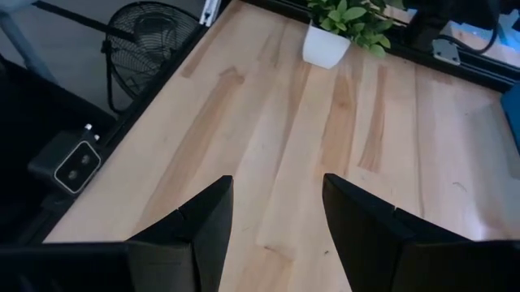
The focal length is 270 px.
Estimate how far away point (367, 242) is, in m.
0.07
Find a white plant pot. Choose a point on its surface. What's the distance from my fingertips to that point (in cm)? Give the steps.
Where the fingertips would meet: pixel (284, 190), depth: about 10.9 cm
White plant pot: pixel (326, 45), depth: about 40.7 cm
Forward = object depth - fingertip depth = 40.7 - 10.9 = 29.8 cm
Right of the fingertips: about 9.3 cm
Down from the fingertips: about -17.2 cm
Straight-line distance = sqrt(forward^2 + right^2 + down^2) = sqrt(29.8^2 + 9.3^2 + (-17.2)^2) = 35.6 cm
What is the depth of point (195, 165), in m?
0.31
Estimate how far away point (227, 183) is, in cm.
9.7
